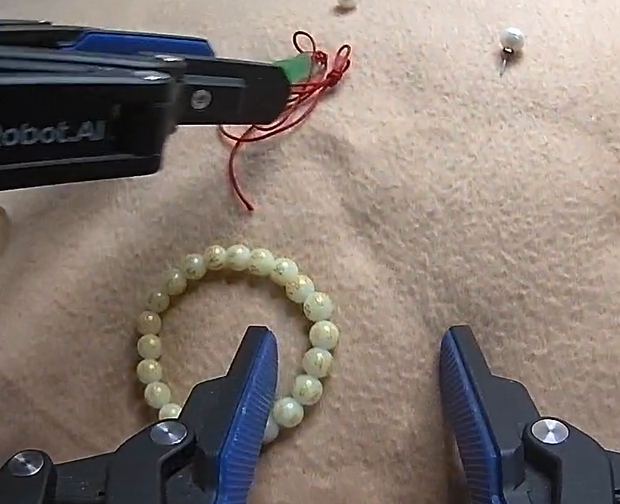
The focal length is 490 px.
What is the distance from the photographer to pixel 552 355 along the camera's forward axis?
0.113m

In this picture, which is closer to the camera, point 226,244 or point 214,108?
point 214,108

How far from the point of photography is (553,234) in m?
0.125

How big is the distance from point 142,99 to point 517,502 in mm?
90

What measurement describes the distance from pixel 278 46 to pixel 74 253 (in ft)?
0.363

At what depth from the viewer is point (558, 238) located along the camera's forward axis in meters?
0.124

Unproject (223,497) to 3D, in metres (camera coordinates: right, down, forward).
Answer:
(-0.015, 0.040, 0.072)

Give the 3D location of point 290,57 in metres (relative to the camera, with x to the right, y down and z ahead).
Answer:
(-0.009, -0.073, 0.177)

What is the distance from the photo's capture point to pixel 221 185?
0.526 feet

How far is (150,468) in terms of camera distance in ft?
0.239

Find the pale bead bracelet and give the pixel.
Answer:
[242,321]

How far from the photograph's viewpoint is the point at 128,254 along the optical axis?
160 millimetres

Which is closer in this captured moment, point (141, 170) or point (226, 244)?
point (141, 170)

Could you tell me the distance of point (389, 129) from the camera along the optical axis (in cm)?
15.2

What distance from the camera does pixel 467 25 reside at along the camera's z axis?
0.163 metres

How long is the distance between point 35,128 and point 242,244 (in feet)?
0.283

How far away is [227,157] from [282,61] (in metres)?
0.042

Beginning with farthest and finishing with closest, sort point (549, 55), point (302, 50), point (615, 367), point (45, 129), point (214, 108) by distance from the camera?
point (302, 50), point (549, 55), point (214, 108), point (615, 367), point (45, 129)
